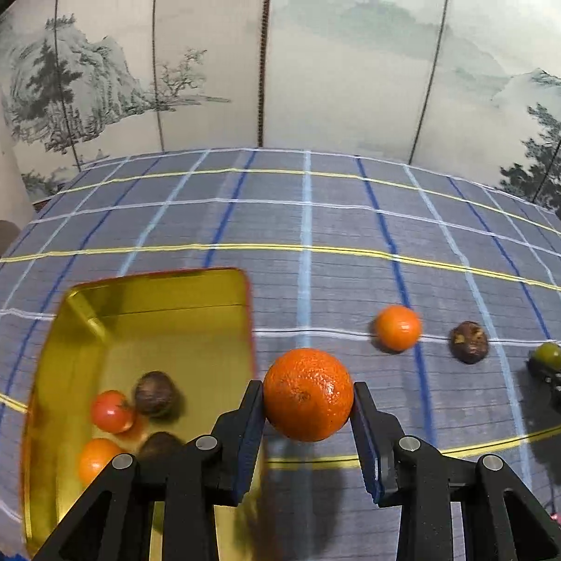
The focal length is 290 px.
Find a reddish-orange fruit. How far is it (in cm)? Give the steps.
Pixel: (309, 390)
Endpoints: (263, 394), (353, 394)
Size in the image = 353 − 263 = 90 px
Real size ≈ 3.4 cm
Depth = focal length × real size / size in the image = 290 × 3.4 / 90 = 11.0 cm
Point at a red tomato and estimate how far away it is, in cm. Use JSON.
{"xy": [113, 416], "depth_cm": 15.7}
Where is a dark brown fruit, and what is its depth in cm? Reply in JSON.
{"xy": [468, 340], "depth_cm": 22.7}
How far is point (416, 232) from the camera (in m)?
0.358
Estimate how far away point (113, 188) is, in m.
0.400
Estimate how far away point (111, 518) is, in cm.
4.1
